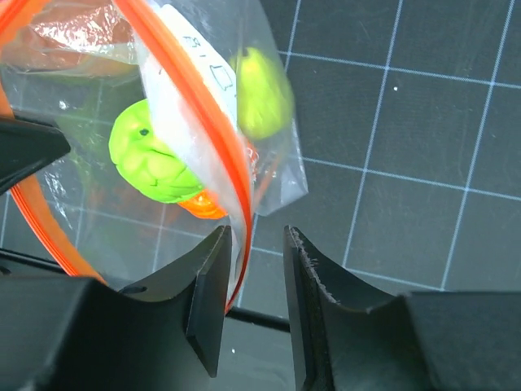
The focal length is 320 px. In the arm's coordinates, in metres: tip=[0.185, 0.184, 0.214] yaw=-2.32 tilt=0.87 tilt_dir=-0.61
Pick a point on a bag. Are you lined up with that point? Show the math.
Bag: pixel (167, 94)
Where the gripper would land if lowered straight down: (289, 209)
Gap right in the image ≈ -0.027 m
Gap up in the image ≈ 0.055 m
Image right, in the arm's axes = (cos(yaw), sin(yaw)) = (cos(-2.32), sin(-2.32)) = (-0.681, -0.732)
Image up, in the arm's axes = (-sin(yaw), cos(yaw)) = (0.732, -0.681)
Move = gap right * image right + gap up * image up = -0.027 * (-0.681, -0.732) + 0.055 * (0.732, -0.681) = (0.059, -0.018) m
Target = tip + move = (0.185, 0.184) + (0.059, -0.018) = (0.244, 0.166) m
Length of the move = sqrt(0.059^2 + (-0.018)^2) = 0.062 m
Lined up (within 0.02 m)? 0.062 >= 0.02, so no
